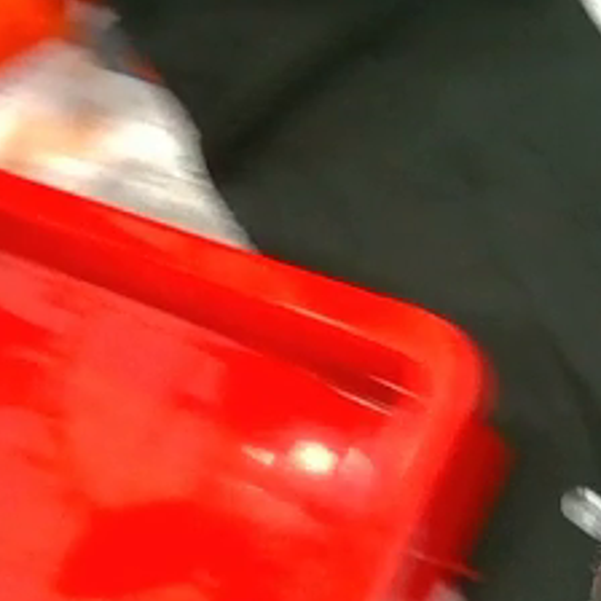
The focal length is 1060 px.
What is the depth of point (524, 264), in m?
0.35
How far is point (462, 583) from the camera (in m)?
0.34
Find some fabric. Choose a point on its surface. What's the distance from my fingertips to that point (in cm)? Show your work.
Where the fingertips would meet: at (286, 574), depth ≈ 14.9 cm
Fabric: at (430, 132), depth ≈ 38.1 cm
Ahead = object depth - fingertip depth = 38.1 - 14.9 = 23.2 cm
Right of the fingertips ≈ 5.0 cm
Down from the fingertips ≈ -13.0 cm
Distance = sqrt(ahead^2 + right^2 + down^2) = sqrt(23.2^2 + 5.0^2 + (-13.0)^2) = 27.1 cm
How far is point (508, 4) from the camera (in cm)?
36.8
